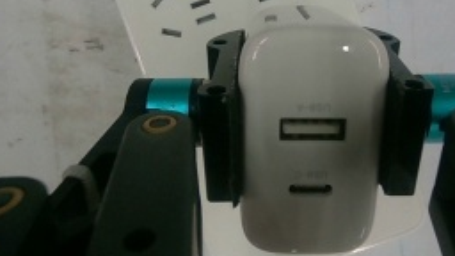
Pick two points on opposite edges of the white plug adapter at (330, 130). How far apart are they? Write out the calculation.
Actual size ≈ 3.2 cm
Edge pixels: (244, 130), (381, 130)
Apparent size = 381 - 244 = 137 px
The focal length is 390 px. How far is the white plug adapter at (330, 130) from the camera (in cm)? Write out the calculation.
Depth = focal length × actual size / apparent size = 390 × 3.2 / 137 = 9.1 cm
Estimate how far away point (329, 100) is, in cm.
8.7
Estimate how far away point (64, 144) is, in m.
0.179
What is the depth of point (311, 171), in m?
0.092
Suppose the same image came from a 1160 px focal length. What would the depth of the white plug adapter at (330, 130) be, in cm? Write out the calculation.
Depth = focal length × actual size / apparent size = 1160 × 3.2 / 137 = 27.1 cm
